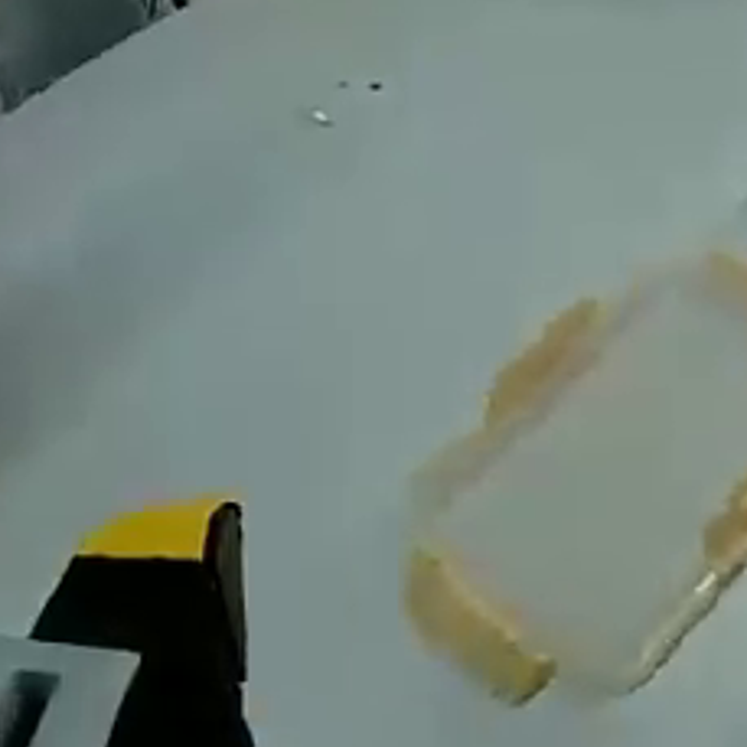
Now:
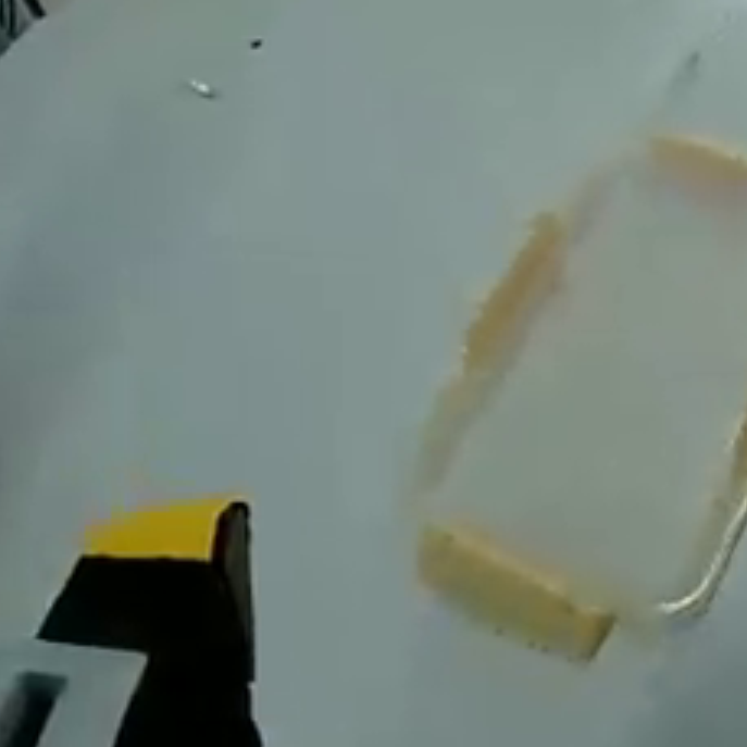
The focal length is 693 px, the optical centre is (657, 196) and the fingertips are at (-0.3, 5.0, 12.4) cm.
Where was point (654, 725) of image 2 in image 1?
out of view
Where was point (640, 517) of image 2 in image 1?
[608, 586]
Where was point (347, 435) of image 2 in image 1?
[366, 457]
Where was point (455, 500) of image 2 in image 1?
[447, 535]
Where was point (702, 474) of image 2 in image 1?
[672, 561]
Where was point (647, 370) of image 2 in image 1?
[649, 456]
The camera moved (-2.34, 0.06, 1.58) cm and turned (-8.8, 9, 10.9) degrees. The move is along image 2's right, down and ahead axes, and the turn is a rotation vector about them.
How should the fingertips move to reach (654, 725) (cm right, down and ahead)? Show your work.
Match in image 1: out of view, so can't triangulate
Estimated depth ≈ 15.8 cm
Right of the camera ≈ -0.1 cm
Down from the camera ≈ 15.4 cm
From the fingertips = (right, down, depth) - fingertips = (-0.1, 15.4, 15.8) - (-0.3, 5.0, 12.4) = (0.2, 10.4, 3.4) cm
Between the fingers? no
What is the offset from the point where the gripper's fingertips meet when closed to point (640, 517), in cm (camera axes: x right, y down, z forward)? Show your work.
Match in image 1: (608, 586)
Lens distortion: noticeable, but triangulation still works here
With the camera's turn undone = (608, 586) rotated by (8.8, -9, -10.9) degrees = (566, 473)
Disparity in x = 566 - 640 = -74 px
Pixels from centre = 566 - 657 = -91 px
Depth = (focal length · move right - pixels from centre · move ahead) / disparity = (693 · (-2.34) - (-91) · 1.58) / (-74) = (-1621.62 - (-143.78)) / (-74) = -1477.84 / (-74) = 20.0 cm
Right of the camera ≈ -0.5 cm
Down from the camera ≈ 10.0 cm
From the fingertips = (right, down, depth) - fingertips = (-0.5, 10.0, 20.0) - (-0.3, 5.0, 12.4) = (-0.2, 5.0, 7.6) cm
Between the fingers? no
